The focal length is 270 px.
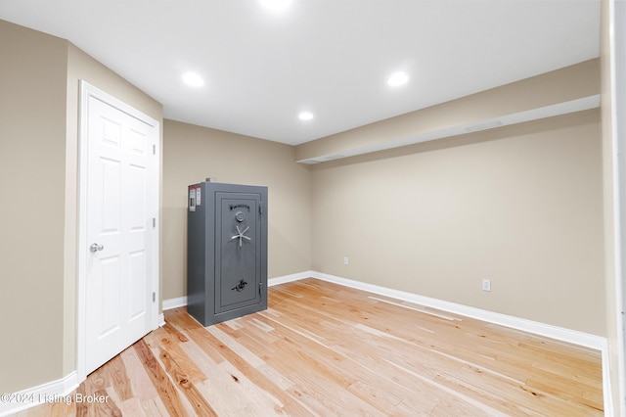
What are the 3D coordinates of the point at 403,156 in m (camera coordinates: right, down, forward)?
(1.33, -0.77, 3.93)

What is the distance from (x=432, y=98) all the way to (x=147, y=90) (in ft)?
10.1

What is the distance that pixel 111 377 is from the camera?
81.5 inches

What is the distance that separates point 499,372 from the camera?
212 cm

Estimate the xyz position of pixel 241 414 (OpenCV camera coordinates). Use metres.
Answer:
(-0.45, 1.30, 1.69)

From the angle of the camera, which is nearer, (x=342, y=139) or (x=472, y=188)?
(x=472, y=188)

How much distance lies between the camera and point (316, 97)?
3000 millimetres

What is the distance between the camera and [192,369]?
2.17 meters

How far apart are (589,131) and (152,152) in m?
4.37

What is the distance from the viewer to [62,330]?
1.88 metres

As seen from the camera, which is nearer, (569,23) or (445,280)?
(569,23)

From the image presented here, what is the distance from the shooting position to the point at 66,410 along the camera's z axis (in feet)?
5.70

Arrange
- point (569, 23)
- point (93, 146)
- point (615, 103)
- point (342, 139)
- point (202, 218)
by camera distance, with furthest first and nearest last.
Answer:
point (342, 139), point (202, 218), point (93, 146), point (569, 23), point (615, 103)

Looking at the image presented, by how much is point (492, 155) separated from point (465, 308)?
187 centimetres

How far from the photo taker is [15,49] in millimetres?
1789

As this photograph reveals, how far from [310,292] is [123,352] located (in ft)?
8.28

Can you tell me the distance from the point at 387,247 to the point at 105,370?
11.5 ft

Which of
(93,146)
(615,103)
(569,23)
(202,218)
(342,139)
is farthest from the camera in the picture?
(342,139)

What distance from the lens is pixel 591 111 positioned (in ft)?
8.30

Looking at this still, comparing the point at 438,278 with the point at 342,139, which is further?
the point at 342,139

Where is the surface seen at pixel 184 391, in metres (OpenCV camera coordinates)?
(-0.92, 1.30, 1.91)

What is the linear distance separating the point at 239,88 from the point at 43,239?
204cm

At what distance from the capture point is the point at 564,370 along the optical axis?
2131 millimetres
